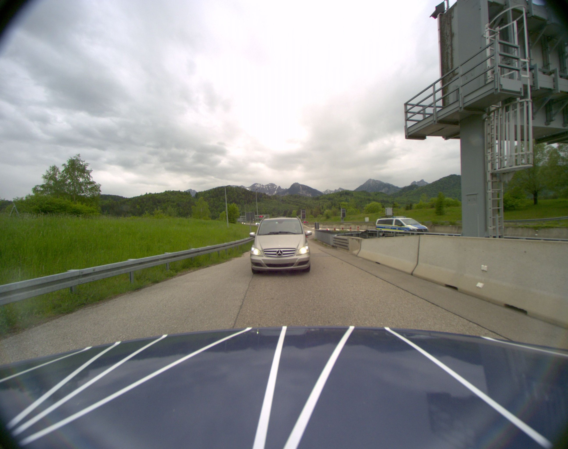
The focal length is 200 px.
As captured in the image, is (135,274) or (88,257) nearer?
(135,274)

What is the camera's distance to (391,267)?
21.6 ft

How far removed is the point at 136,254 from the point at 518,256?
11.0 m

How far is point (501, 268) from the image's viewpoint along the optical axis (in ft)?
11.7

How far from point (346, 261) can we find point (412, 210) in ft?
204

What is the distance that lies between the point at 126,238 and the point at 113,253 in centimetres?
224

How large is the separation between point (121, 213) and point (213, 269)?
114 ft

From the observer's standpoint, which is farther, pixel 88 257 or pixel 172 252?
pixel 172 252

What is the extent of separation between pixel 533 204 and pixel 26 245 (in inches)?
2420

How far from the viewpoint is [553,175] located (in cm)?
2954

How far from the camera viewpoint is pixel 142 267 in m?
5.45

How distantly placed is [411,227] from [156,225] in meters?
21.1

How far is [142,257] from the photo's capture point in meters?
8.07

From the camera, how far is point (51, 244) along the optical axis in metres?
6.61

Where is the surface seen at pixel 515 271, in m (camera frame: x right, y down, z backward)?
(3.87, 0.76, -3.35)

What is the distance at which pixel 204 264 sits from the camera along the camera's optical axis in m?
8.47

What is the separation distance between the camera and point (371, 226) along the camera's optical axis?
32.7 meters

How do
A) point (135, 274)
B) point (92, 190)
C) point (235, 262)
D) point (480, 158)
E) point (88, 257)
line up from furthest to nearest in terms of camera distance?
point (92, 190) → point (235, 262) → point (88, 257) → point (480, 158) → point (135, 274)

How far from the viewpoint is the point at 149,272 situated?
18.7ft

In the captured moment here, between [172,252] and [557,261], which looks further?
[172,252]

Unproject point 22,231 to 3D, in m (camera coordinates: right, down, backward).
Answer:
(-10.29, 0.17, -7.81)

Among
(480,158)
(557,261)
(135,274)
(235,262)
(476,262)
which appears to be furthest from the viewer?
(235,262)

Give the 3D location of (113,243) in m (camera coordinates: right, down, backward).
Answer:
(-7.41, 0.74, -8.63)
